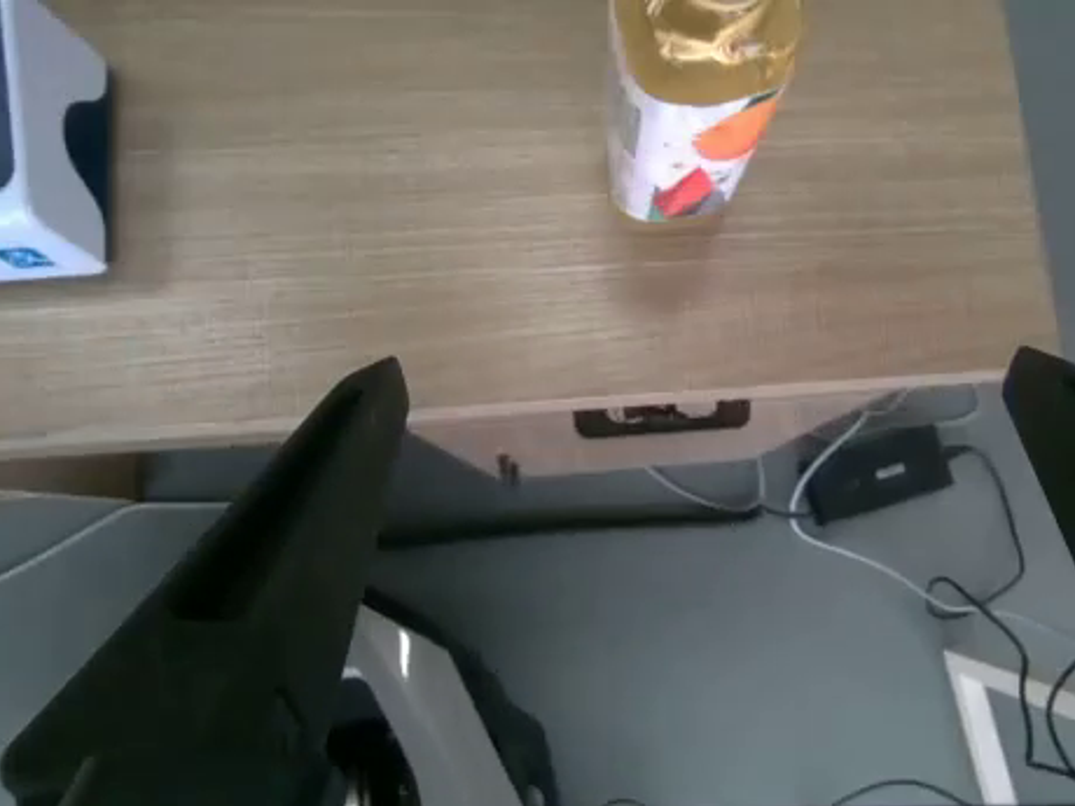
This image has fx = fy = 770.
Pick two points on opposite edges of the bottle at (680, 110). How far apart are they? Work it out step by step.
Physical span ≈ 6.3 cm
Edges: (611, 110), (774, 110)
Span in pixels = 774 - 611 = 163 px
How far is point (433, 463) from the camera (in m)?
1.074
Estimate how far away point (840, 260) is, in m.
0.385
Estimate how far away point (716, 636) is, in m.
1.092
